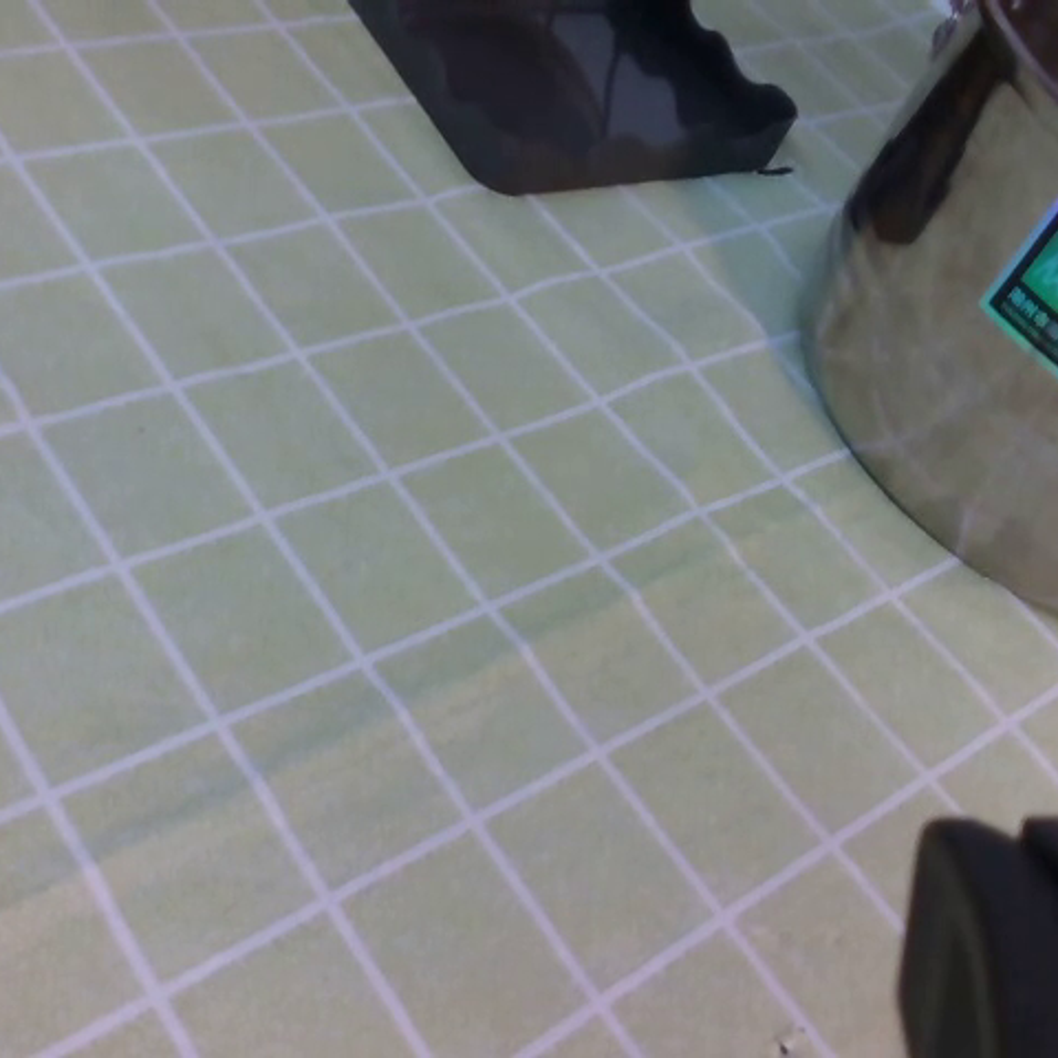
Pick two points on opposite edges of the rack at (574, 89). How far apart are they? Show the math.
True span ≈ 14.5 cm
Opposite edges: (415, 98), (790, 98)
Span in pixels = 790 - 415 = 375 px
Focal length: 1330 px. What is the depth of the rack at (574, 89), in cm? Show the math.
Distance from the camera = focal length · true span / span in pixels = 1330 · 14.5 / 375 = 51.4 cm
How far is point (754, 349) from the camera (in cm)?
44.1
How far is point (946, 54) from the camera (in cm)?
37.2
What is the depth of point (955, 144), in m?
0.36
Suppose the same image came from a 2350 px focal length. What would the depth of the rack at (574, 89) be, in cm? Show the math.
Distance from the camera = focal length · true span / span in pixels = 2350 · 14.5 / 375 = 90.9 cm
